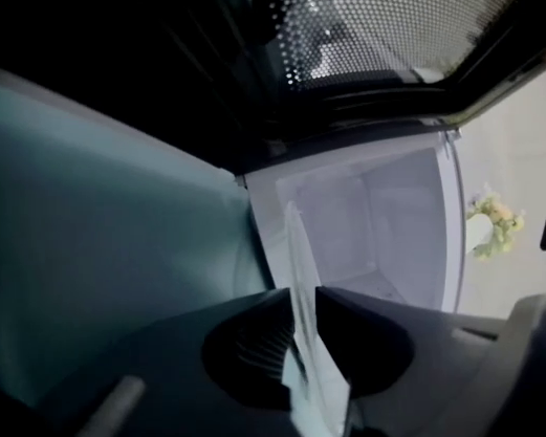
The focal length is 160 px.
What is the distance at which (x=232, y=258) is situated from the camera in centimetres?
12.9

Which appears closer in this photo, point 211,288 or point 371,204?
point 211,288

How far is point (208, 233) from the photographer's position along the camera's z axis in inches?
4.24

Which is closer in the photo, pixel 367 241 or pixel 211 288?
pixel 211 288

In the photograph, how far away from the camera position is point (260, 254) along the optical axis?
0.181 metres

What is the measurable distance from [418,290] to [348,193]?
0.273 meters

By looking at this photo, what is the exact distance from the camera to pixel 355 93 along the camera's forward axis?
6.9 cm

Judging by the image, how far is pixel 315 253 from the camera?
16.76 inches

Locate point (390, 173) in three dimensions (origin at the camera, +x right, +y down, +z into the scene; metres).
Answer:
(0.200, -0.078, 0.219)

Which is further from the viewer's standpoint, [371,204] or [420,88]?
[371,204]

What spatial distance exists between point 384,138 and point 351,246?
34.5 cm

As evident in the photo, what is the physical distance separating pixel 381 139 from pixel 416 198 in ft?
0.394

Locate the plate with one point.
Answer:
(297, 252)

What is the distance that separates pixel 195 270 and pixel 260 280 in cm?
9.0

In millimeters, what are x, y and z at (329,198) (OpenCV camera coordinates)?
(146, -52, 389)

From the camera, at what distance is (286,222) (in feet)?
0.523

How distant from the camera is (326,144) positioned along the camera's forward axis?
0.112 meters

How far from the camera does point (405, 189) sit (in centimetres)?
18.7
